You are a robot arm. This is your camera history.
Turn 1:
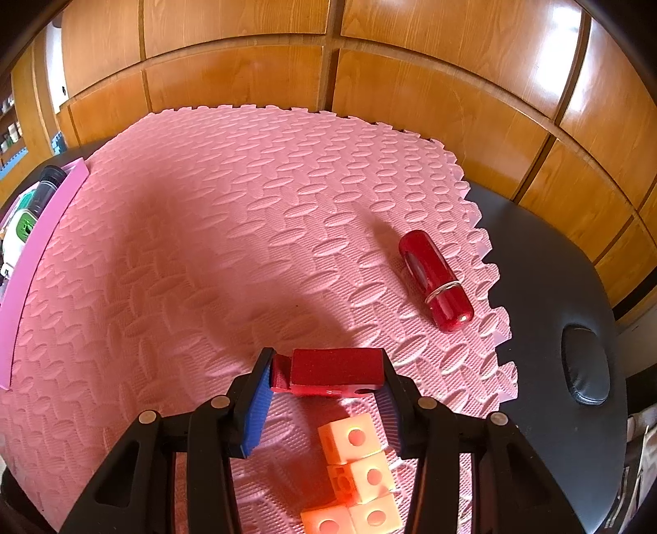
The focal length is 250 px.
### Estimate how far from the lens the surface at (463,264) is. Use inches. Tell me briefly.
About 7.2 inches.

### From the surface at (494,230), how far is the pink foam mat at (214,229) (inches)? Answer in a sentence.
That's roughly 10.9 inches.

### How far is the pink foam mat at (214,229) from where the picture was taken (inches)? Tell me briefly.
Estimated at 6.7 inches.

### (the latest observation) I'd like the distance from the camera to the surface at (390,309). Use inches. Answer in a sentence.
I'd say 6.0 inches.

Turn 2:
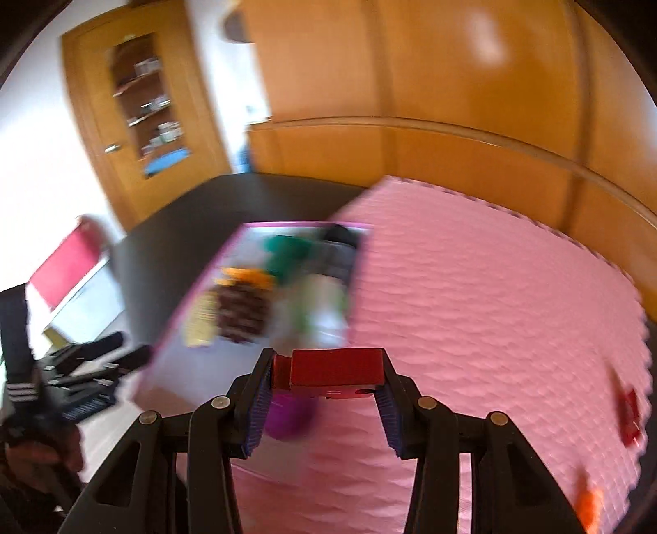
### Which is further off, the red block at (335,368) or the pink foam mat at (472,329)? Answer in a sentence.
The farther one is the pink foam mat.

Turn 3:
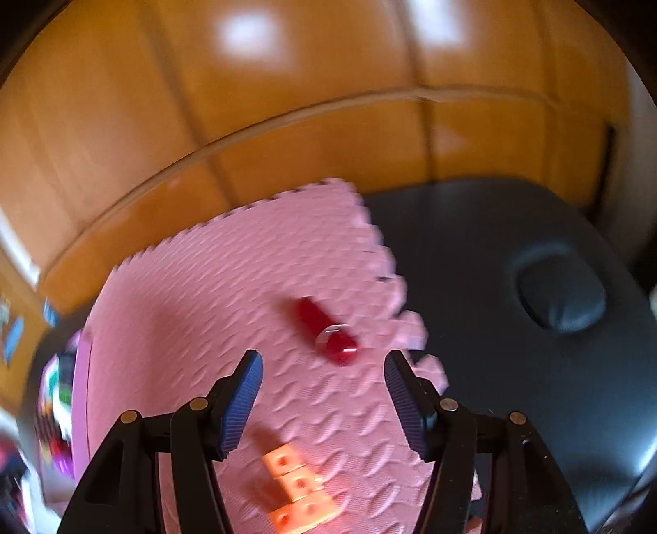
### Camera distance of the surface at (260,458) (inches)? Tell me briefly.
Close to 6.1 inches.

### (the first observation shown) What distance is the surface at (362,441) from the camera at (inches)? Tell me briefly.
Maybe 3.5 inches.

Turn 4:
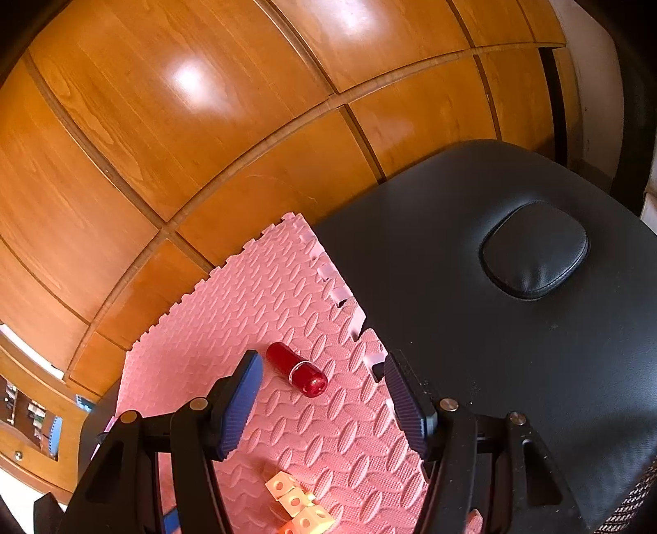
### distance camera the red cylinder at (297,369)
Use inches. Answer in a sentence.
That's 8.1 inches.

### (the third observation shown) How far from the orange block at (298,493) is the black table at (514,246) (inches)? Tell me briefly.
Approximately 13.7 inches.

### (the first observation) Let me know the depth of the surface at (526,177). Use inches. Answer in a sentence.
The depth is 12.5 inches.

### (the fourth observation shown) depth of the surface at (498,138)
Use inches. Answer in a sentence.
It's 17.6 inches away.

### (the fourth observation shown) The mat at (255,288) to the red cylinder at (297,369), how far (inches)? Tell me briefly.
Looks like 7.2 inches.

